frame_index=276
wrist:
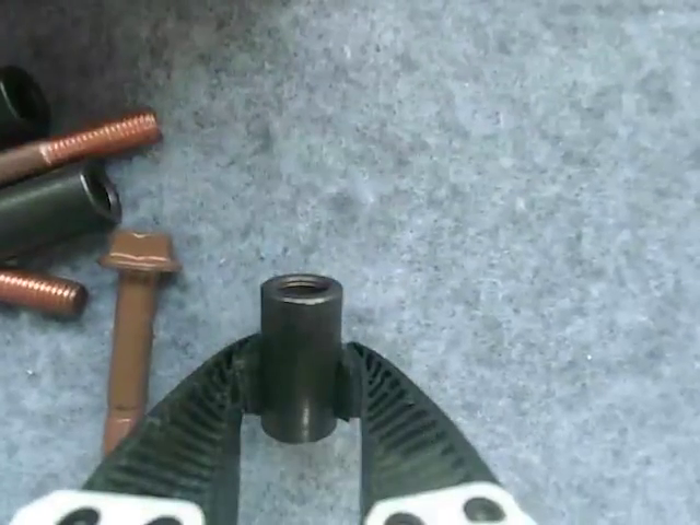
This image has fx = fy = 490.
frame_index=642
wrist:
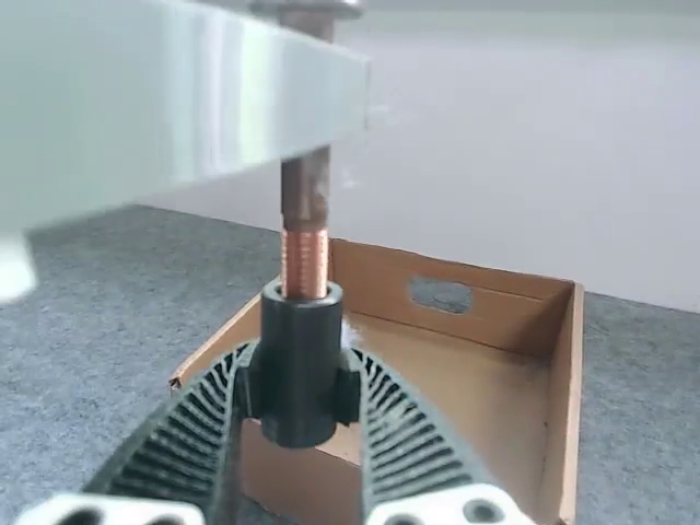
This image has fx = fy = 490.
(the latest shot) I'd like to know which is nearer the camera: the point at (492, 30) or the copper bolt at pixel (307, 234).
copper bolt at pixel (307, 234)
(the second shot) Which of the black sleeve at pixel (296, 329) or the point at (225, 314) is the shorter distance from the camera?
black sleeve at pixel (296, 329)
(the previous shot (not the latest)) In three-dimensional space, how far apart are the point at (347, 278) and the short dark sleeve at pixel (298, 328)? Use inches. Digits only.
1.3
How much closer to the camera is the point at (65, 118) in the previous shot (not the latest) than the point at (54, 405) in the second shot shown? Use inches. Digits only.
7.2
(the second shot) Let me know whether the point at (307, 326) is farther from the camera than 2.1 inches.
yes
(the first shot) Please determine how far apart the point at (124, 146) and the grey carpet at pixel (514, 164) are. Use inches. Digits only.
4.2
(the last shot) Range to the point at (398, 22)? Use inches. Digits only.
16.8
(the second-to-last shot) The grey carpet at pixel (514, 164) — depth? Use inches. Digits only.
5.4
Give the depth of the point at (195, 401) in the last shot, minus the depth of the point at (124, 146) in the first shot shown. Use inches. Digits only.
-1.4
